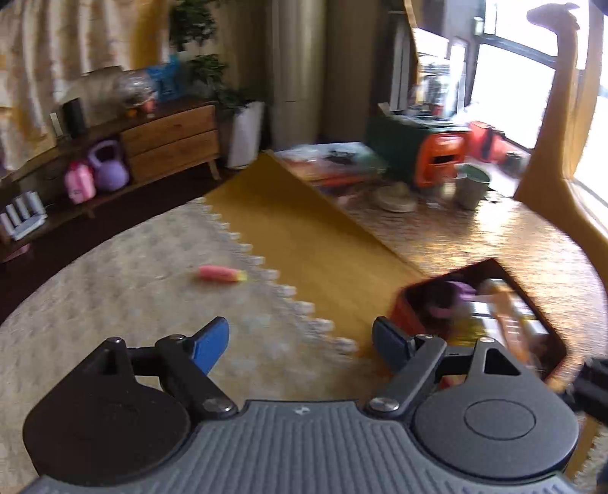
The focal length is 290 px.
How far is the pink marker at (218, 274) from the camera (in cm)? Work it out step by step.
True span ≈ 7.1 cm
Opposite edges: (196, 272), (247, 277)
Apparent span = √((247 - 196)² + (277 - 272)²) = 51 px
Depth = focal length × true span / apparent span = 290 × 7.1 / 51 = 40.4 cm
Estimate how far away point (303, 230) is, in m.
0.462
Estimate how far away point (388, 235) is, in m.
0.463
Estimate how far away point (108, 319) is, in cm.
31.9
